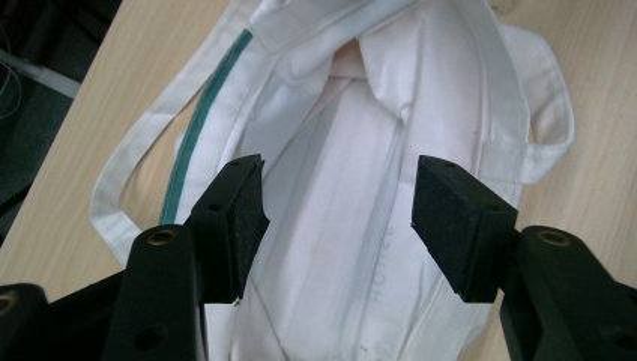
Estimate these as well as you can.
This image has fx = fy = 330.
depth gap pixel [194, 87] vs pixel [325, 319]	7.7 cm
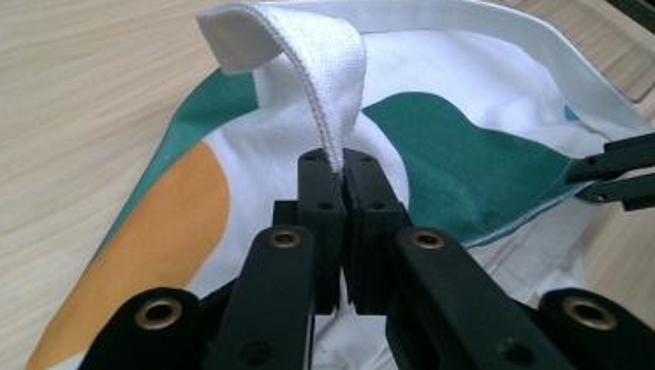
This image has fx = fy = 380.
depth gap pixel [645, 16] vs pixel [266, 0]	15.1 cm
